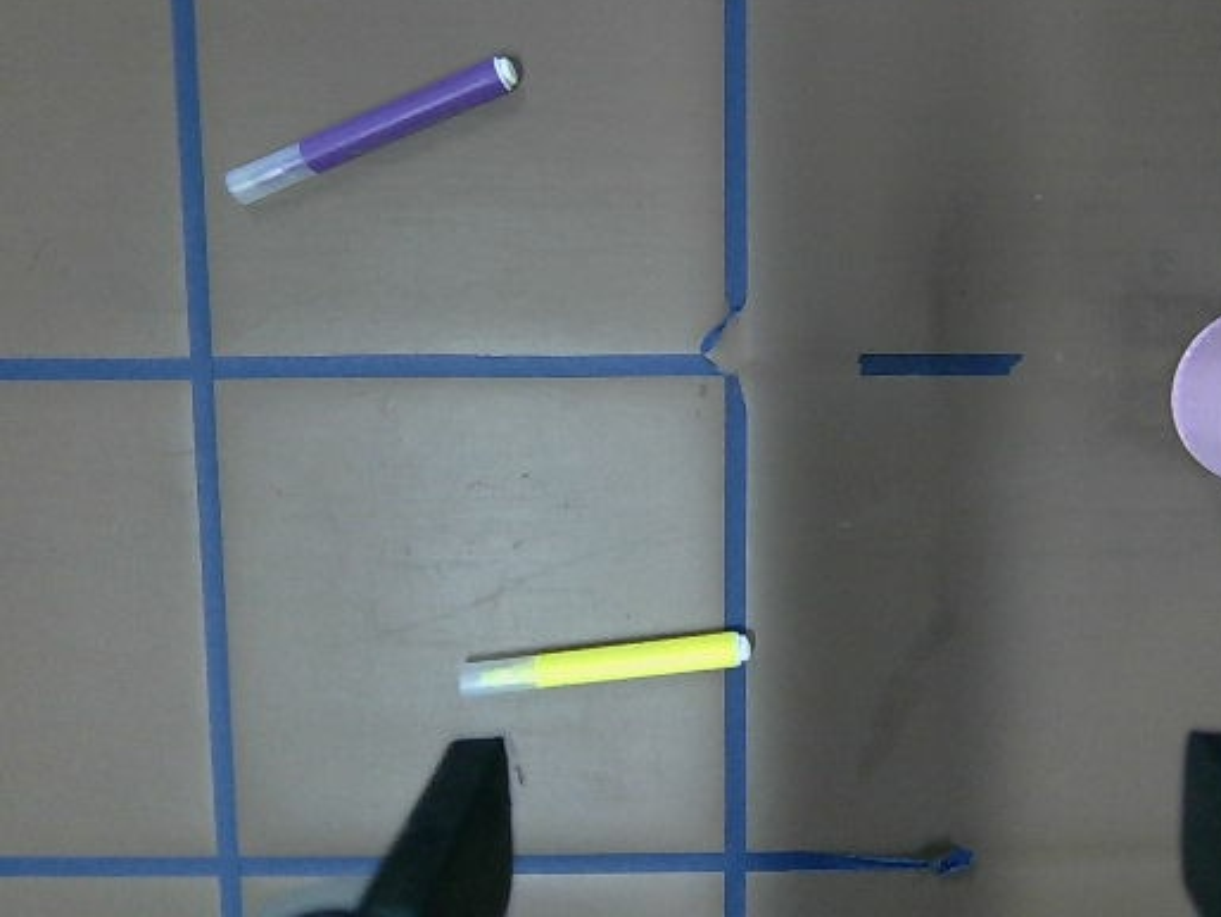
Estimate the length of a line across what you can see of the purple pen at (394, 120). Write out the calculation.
Physical size: about 13.9 cm
Edge pixels: (228, 194), (519, 66)
Size in the image = sqrt((519 - 228)^2 + (194 - 66)^2) = 318 px
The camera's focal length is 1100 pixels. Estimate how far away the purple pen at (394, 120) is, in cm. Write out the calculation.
Distance from the camera = focal length * physical size / size in the image = 1100 * 13.9 / 318 = 48.1 cm
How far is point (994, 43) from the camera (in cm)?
48.5
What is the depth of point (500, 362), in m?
0.49
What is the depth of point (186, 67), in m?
0.48
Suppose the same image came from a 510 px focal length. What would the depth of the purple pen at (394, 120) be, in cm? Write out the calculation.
Distance from the camera = focal length * physical size / size in the image = 510 * 13.9 / 318 = 22.3 cm
